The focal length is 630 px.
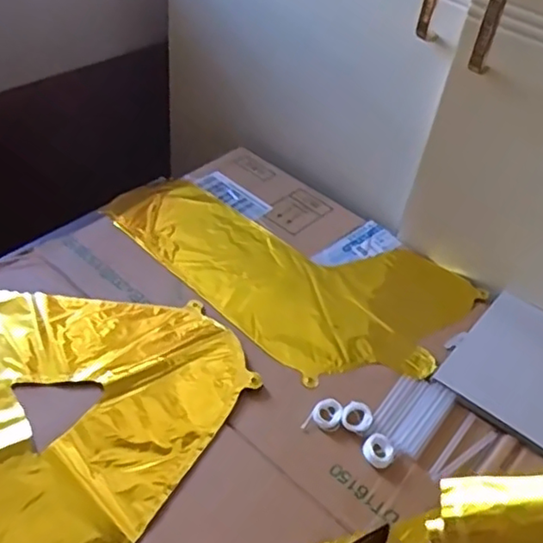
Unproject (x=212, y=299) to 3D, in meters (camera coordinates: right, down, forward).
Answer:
(-0.061, 0.029, 0.647)

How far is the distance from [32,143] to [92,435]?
2.283 feet

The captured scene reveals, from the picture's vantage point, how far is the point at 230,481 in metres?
0.509

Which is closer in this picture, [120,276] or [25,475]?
[25,475]

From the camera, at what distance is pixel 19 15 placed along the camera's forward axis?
1015 millimetres

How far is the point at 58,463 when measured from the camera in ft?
1.633

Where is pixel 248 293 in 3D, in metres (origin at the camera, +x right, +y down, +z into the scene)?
(-0.024, 0.023, 0.655)

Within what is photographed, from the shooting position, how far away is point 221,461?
0.518 meters

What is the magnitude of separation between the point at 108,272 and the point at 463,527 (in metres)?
0.531

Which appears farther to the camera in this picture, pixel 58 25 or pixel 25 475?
pixel 58 25

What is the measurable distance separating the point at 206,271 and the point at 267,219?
0.387 feet

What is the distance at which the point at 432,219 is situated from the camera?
2.362ft

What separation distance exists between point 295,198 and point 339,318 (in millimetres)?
204

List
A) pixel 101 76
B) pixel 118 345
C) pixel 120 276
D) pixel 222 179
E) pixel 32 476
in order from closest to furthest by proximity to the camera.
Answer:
pixel 32 476, pixel 118 345, pixel 120 276, pixel 222 179, pixel 101 76

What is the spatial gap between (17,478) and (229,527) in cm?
16.8

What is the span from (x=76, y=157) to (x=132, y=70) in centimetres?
18.9

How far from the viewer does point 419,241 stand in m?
0.730

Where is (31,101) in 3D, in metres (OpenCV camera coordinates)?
(-0.388, -0.275, 1.008)

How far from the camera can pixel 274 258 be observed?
0.699m

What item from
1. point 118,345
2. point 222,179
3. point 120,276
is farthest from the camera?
point 222,179

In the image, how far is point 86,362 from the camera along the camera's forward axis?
569mm

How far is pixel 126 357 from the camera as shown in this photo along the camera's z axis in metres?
0.571

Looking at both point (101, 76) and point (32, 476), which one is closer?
point (32, 476)
